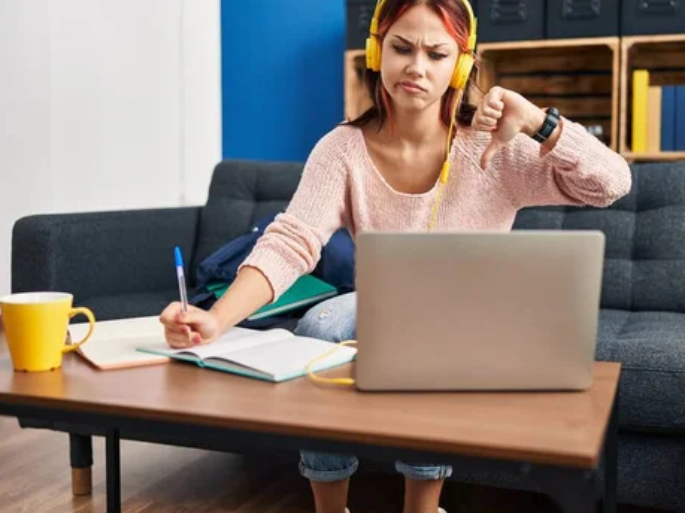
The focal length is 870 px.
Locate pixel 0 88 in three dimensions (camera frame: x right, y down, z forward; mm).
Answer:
(-1421, -699, 3670)

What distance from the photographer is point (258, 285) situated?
119cm

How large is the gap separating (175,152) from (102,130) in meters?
0.34

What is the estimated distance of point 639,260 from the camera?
2.04 metres

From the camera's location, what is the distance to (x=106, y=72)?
396cm

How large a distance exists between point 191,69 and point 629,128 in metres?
1.96

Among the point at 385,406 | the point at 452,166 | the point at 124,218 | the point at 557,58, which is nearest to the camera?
the point at 385,406

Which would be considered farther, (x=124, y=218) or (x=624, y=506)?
(x=124, y=218)

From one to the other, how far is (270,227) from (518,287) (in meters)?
0.53

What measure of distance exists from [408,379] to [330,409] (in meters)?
0.09

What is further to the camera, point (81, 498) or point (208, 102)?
point (208, 102)

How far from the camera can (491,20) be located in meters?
3.31

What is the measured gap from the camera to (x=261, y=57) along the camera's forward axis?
13.2 feet

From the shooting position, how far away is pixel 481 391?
2.87 feet

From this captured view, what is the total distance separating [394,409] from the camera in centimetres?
82

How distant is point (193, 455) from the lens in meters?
2.19

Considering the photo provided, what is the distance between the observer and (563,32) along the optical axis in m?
3.22

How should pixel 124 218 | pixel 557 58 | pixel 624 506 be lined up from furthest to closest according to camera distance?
pixel 557 58, pixel 124 218, pixel 624 506

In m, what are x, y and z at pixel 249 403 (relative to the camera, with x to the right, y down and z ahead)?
(-0.09, 0.14, 0.85)

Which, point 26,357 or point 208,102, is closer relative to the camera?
point 26,357

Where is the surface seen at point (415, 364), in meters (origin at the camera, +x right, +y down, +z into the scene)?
(0.07, 0.11, 0.86)

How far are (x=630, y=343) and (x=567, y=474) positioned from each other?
943mm

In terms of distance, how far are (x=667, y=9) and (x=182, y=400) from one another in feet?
9.10
